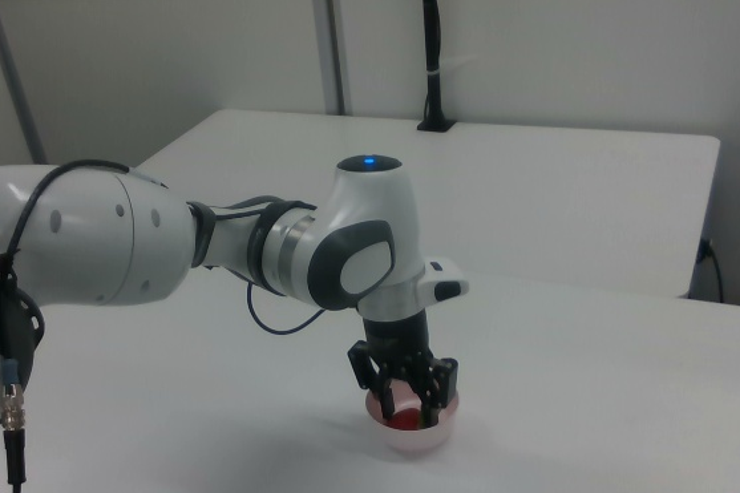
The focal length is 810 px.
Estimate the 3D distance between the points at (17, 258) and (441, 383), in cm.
53.1
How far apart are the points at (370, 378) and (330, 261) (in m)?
0.282
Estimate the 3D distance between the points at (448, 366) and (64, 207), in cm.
50.9
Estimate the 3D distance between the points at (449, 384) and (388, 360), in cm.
7.8
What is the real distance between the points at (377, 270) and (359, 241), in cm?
4.2
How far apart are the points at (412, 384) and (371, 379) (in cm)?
7.5
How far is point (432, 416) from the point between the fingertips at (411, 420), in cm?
4.3
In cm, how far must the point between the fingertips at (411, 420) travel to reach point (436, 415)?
4.6
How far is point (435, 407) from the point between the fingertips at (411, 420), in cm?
5.8
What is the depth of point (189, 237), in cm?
66.2
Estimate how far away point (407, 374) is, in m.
0.956
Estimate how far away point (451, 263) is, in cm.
93.1
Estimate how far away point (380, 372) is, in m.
0.983
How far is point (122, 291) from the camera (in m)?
0.633
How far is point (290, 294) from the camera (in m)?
0.836
